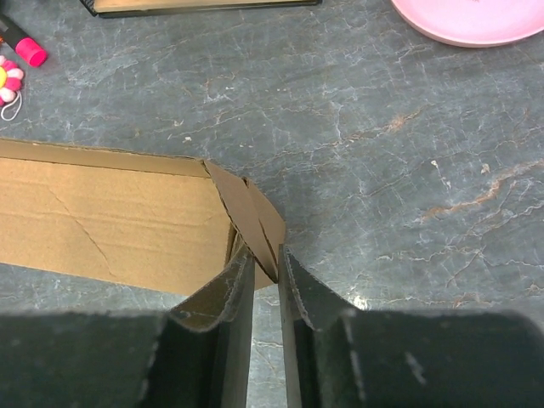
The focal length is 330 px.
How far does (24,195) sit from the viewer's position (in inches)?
7.35

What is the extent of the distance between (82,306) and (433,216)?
37.9 cm

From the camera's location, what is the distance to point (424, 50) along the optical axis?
359 millimetres

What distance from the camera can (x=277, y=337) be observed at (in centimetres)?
32.3

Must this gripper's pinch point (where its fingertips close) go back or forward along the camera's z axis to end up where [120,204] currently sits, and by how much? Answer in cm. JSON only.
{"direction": "forward", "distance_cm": 2.7}

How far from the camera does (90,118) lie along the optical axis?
407mm

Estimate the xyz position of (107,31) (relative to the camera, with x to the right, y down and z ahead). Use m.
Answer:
(-0.214, -0.228, 0.430)

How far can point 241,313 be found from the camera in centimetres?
8.3

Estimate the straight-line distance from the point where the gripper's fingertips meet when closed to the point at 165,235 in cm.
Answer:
5.3

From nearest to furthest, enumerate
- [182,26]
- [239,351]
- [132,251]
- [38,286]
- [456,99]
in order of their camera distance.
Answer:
[239,351] < [132,251] < [456,99] < [38,286] < [182,26]

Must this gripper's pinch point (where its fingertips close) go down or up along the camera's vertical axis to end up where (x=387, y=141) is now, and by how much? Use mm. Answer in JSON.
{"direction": "up", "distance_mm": 87}

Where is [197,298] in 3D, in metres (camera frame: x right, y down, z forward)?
(-0.019, 0.025, 0.087)

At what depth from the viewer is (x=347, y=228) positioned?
1.097ft

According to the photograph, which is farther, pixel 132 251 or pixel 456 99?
pixel 456 99

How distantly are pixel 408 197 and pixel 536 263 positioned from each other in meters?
0.127

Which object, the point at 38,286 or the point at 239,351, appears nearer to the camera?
the point at 239,351

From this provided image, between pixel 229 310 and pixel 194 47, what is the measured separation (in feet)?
1.319

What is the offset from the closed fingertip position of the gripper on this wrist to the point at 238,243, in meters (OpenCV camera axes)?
(-0.013, -0.003, 0.005)

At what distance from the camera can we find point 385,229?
328 millimetres

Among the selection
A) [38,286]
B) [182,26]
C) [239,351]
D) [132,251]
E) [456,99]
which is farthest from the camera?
[182,26]

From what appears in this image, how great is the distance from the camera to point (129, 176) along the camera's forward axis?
0.177 meters

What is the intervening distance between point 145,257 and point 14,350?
5.56 inches

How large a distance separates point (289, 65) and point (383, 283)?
0.259 meters

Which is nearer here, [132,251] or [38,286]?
[132,251]

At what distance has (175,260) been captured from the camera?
0.532 ft

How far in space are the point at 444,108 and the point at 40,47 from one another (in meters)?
0.501

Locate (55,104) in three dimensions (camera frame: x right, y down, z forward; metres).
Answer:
(-0.274, -0.127, 0.419)
